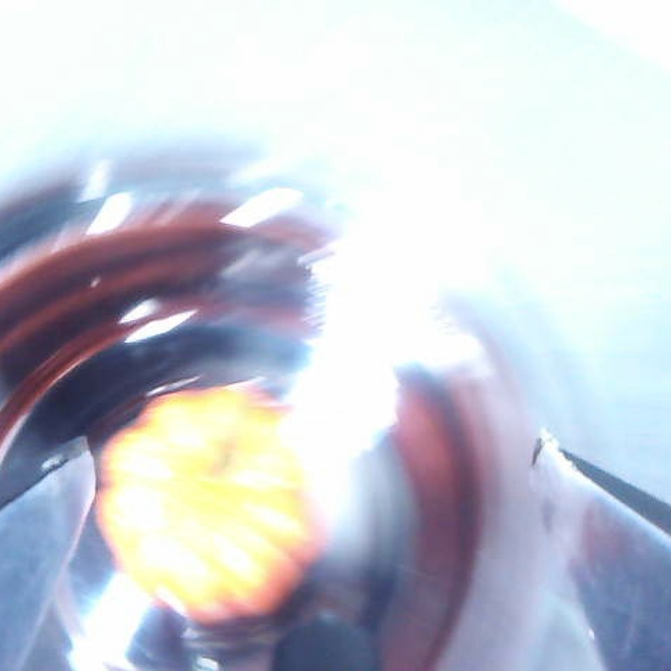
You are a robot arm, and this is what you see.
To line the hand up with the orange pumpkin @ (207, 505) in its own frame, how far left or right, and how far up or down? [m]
left by 0.035 metres / down by 0.057 metres
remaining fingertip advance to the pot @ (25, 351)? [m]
approximately 0.121 metres
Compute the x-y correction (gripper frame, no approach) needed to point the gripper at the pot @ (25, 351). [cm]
left by 11.6 centimetres / down by 2.7 centimetres
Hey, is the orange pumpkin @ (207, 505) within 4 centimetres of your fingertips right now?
no
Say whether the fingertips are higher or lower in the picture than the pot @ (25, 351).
lower
